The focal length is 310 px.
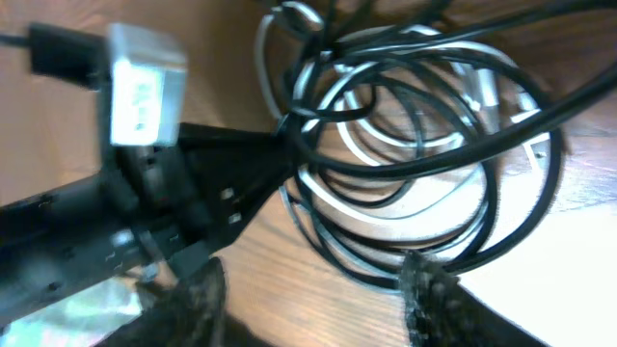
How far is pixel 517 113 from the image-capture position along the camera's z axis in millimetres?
134

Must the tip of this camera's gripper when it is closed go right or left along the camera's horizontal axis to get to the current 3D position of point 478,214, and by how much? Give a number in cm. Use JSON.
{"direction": "right", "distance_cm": 8.7}

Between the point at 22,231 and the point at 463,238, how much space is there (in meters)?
0.21

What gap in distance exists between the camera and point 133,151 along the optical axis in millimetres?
142

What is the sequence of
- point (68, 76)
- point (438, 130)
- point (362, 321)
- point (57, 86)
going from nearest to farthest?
point (68, 76) < point (438, 130) < point (362, 321) < point (57, 86)

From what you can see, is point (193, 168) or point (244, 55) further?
point (244, 55)

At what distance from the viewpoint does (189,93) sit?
0.970 ft

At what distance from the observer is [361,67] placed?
0.17 m

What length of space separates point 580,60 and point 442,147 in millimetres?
62

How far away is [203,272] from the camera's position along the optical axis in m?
0.08

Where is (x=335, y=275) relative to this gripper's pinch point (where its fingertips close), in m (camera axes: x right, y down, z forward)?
(0.022, 0.043, 0.140)

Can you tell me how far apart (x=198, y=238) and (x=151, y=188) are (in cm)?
3.2

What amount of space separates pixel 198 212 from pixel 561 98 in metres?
0.16

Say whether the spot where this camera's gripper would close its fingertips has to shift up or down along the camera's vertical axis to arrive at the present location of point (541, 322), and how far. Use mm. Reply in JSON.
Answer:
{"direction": "down", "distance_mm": 38}

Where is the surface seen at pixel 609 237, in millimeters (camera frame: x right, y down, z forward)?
(123, 26, 125)

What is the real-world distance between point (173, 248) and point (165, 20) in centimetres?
24.0

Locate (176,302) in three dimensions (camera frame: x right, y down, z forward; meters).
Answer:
(-0.028, 0.028, 0.067)

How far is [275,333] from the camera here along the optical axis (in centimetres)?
31.6

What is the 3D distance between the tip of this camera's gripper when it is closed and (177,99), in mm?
89

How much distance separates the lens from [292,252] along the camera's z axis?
0.856ft

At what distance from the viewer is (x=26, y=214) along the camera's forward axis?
0.471ft

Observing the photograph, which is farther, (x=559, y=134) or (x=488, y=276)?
(x=488, y=276)

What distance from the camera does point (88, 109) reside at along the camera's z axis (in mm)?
500

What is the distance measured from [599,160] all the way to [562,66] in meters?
0.04

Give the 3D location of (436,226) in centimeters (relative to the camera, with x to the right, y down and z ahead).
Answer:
(7.2, 3.0, 17.2)

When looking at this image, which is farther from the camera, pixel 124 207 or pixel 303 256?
pixel 303 256

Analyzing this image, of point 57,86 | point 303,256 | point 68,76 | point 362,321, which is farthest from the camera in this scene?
point 57,86
